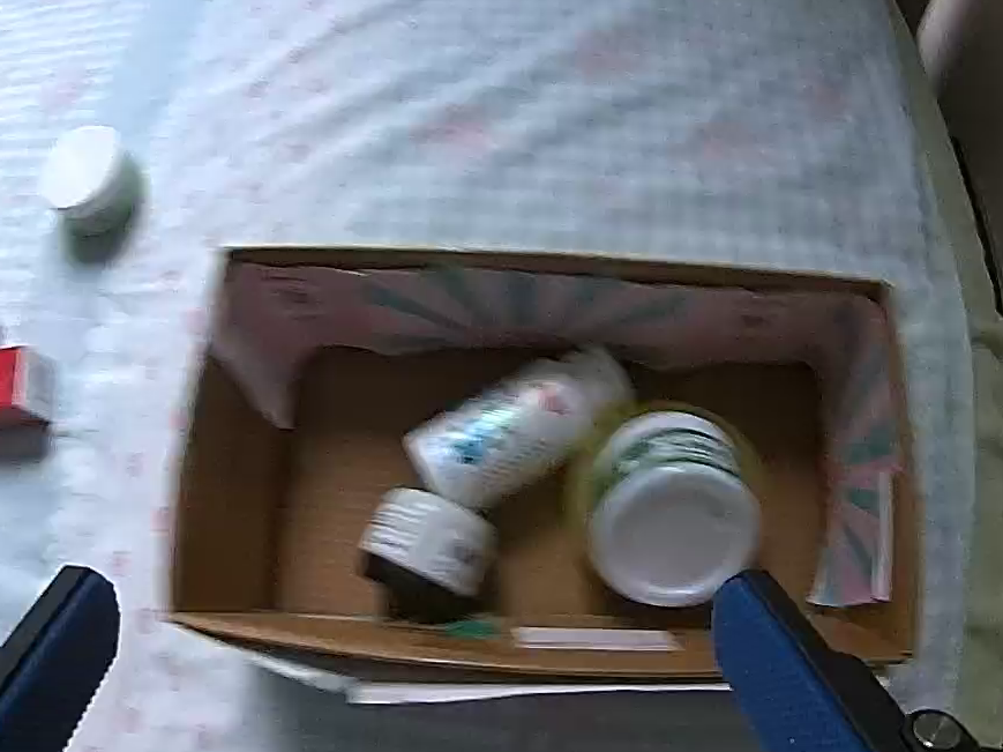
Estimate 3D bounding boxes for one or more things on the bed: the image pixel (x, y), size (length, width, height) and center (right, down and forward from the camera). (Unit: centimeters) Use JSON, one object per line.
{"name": "white round container", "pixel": [89, 177], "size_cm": [7.0, 6.4, 3.5], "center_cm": [-27.9, -13.6, 41.8]}

